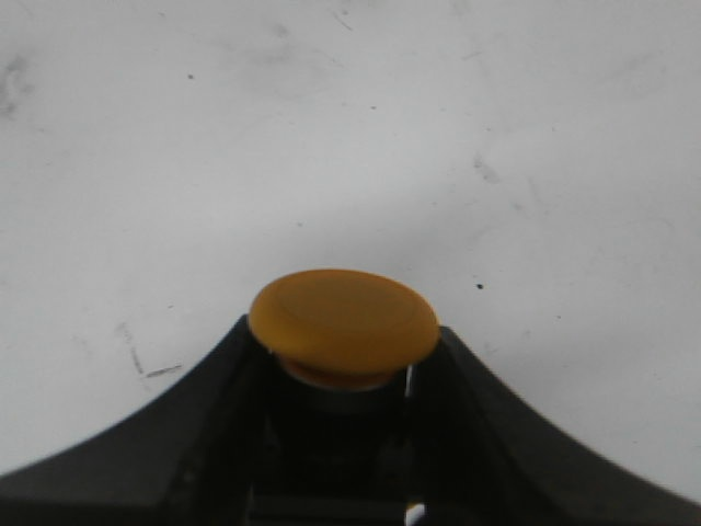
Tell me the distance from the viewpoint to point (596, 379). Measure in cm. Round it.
25
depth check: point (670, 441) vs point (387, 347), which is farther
point (670, 441)
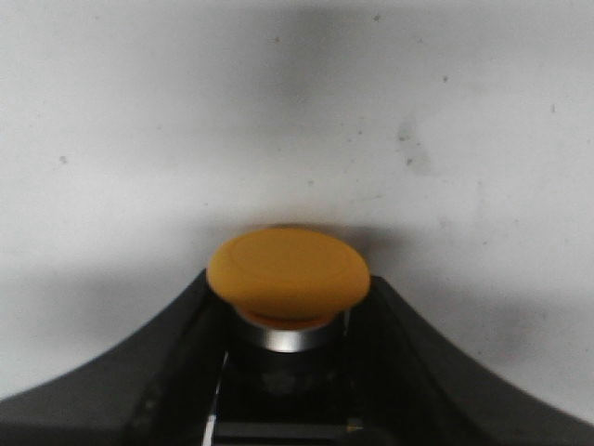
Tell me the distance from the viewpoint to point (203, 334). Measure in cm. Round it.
9
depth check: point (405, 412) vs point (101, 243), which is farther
point (101, 243)
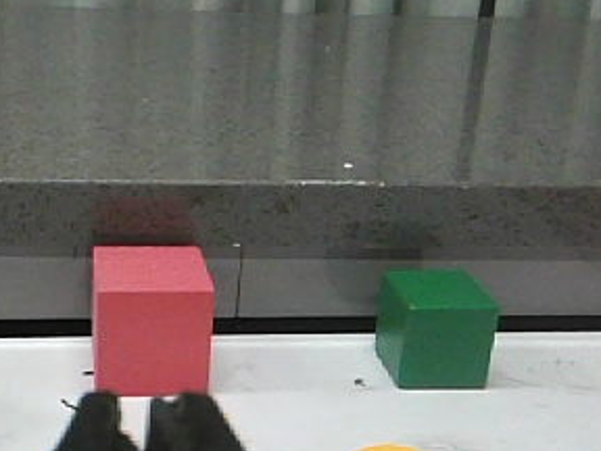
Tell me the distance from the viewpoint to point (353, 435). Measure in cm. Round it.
51
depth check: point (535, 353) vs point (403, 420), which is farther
point (535, 353)
